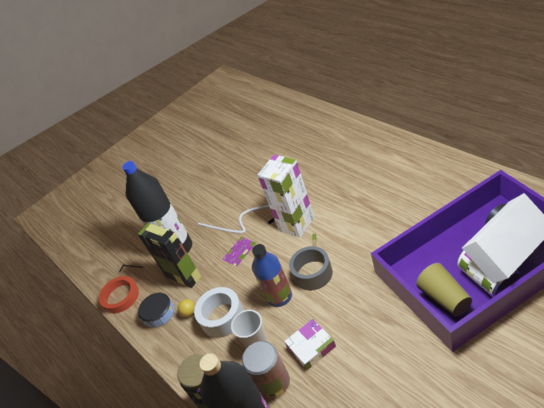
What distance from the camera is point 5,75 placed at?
11.931ft

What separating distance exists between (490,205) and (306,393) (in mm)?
633

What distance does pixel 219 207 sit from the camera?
5.299 ft

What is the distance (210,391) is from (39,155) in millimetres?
3228

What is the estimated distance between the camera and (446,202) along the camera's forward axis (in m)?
1.402

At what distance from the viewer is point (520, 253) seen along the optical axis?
1117 mm

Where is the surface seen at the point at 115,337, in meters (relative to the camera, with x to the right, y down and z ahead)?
(-0.696, 0.594, 2.488)

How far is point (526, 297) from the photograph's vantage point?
3.789 ft

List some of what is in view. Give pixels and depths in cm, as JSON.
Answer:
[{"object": "can", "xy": [155, 309], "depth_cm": 136.7}]

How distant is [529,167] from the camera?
2532mm

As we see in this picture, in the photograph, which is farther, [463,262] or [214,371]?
[463,262]

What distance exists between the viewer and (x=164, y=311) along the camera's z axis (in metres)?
1.357

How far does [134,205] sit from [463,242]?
0.790m

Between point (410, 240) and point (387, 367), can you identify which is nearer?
point (387, 367)

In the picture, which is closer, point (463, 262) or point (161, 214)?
point (463, 262)

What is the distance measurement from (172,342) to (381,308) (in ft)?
1.628

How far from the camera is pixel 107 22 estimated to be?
3835 mm

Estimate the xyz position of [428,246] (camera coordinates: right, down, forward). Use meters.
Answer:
(0.370, 0.099, 1.321)
